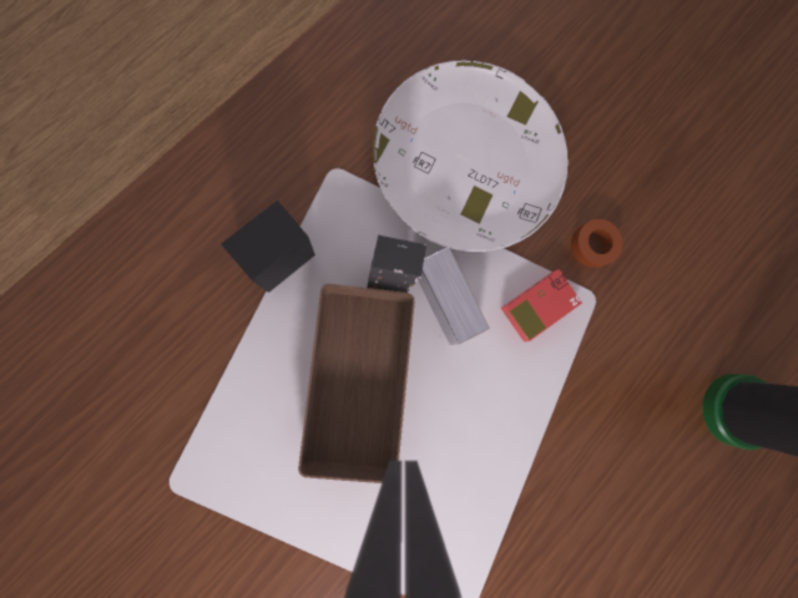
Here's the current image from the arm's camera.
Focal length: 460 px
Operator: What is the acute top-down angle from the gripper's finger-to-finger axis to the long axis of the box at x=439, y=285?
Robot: 64°.
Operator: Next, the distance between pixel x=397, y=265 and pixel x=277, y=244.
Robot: 12 cm.
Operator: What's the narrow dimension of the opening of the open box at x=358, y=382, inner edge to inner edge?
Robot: 9 cm.
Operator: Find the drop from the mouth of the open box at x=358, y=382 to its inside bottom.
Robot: 6 cm.
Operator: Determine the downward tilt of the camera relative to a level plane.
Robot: 81°.
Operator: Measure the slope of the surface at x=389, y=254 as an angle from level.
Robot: 0°.
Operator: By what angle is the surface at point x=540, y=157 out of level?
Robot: 19°.
